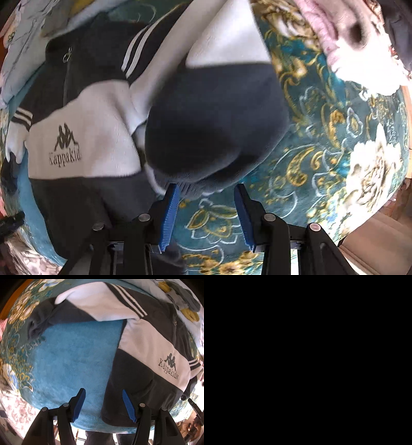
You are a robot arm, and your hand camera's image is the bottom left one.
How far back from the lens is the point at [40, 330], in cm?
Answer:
14.5
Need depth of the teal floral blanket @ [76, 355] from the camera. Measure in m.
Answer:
0.177
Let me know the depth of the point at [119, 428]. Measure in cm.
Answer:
20.4
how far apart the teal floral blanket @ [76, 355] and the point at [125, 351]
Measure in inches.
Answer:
4.5
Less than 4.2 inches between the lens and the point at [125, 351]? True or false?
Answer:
False.
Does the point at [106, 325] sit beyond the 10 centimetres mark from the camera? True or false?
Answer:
True.
